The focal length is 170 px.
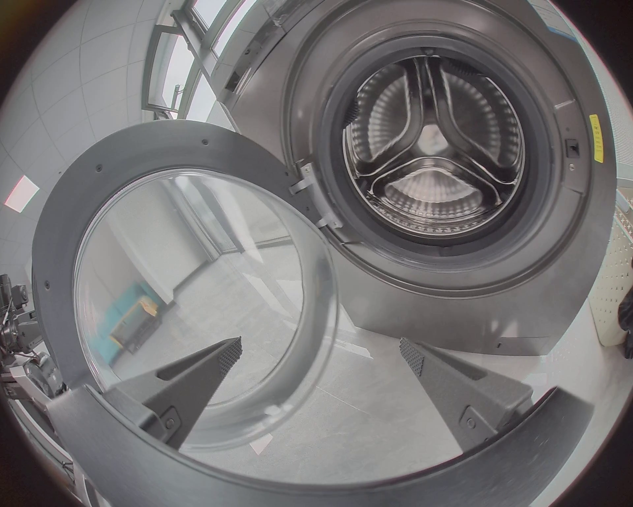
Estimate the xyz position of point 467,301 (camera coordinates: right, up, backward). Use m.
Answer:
(0.260, -0.084, -0.233)

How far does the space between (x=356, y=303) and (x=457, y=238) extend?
0.968 feet

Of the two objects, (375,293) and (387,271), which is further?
(375,293)

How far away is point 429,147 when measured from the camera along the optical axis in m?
0.346

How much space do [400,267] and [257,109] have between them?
38.1 cm

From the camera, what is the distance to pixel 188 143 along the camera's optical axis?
0.137 m

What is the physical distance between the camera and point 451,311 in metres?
0.267

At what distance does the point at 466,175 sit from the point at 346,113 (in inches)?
14.12

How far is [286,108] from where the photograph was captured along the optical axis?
214 mm

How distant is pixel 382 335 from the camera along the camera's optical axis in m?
0.507

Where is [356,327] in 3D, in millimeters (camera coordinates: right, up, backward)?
(141, -269, -584)

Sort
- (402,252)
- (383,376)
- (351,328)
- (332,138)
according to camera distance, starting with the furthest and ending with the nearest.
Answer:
1. (351,328)
2. (383,376)
3. (402,252)
4. (332,138)

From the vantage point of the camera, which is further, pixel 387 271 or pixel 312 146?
pixel 387 271

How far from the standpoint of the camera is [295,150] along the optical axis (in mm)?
262

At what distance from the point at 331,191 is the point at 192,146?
0.664 feet

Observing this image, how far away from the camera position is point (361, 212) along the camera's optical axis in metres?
0.306

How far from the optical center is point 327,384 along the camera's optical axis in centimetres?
44.9

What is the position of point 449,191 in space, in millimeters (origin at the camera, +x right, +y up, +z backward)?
(352, 166, -372)

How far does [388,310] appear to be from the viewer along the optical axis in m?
0.382

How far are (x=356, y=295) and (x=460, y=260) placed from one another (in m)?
0.262

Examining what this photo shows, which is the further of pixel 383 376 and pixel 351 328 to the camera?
pixel 351 328

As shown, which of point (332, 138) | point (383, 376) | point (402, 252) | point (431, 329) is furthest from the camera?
point (383, 376)

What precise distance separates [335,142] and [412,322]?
15.92 inches
